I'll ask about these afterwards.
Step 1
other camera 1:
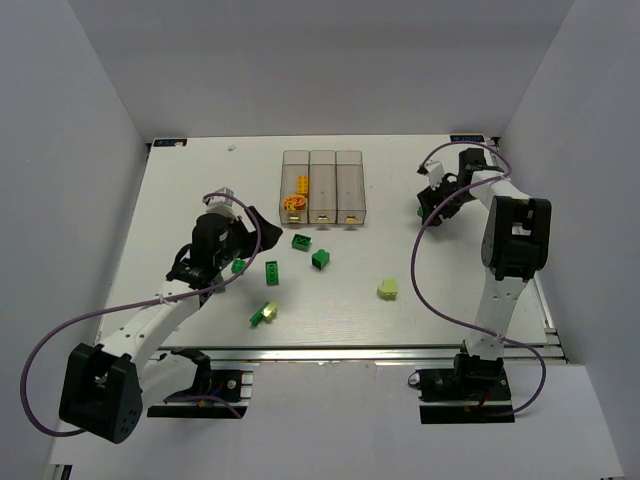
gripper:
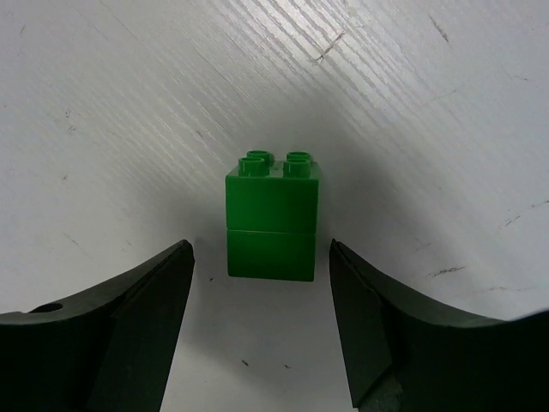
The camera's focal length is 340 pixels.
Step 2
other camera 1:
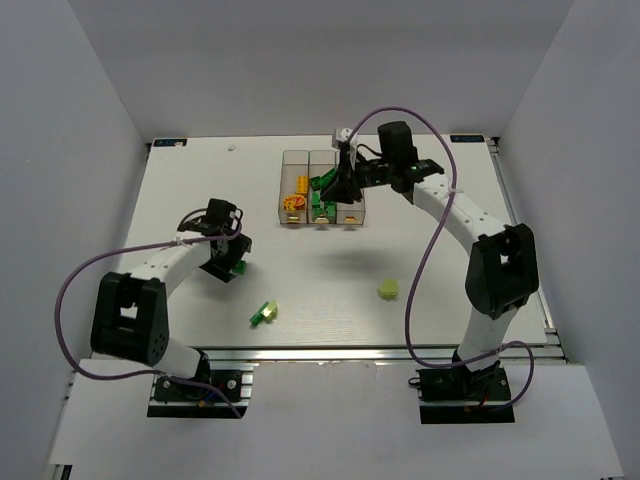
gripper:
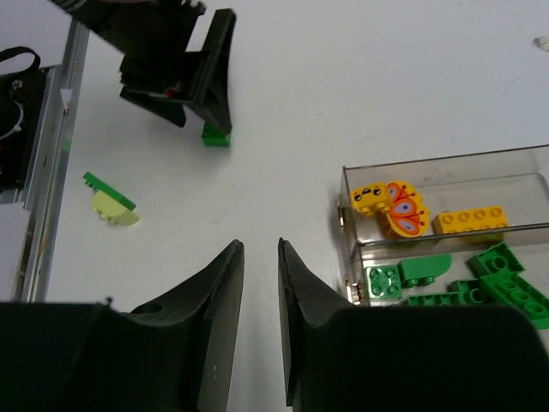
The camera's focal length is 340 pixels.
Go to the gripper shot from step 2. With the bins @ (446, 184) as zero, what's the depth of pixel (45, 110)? 11.4cm
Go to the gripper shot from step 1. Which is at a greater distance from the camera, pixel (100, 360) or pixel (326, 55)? pixel (326, 55)
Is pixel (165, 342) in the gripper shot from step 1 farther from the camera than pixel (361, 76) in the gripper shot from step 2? no
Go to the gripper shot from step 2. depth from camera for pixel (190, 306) 7.9cm
